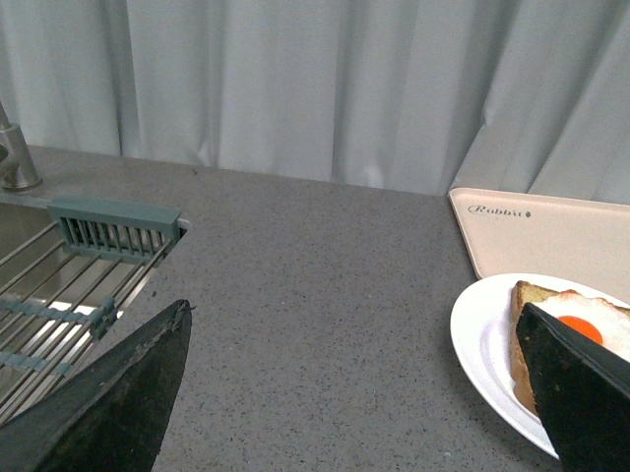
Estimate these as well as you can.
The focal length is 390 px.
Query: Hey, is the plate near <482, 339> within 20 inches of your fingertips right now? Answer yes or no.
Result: Yes
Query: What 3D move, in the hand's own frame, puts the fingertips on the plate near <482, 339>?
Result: Right by 6.1 inches / down by 8.1 inches / forward by 8.1 inches
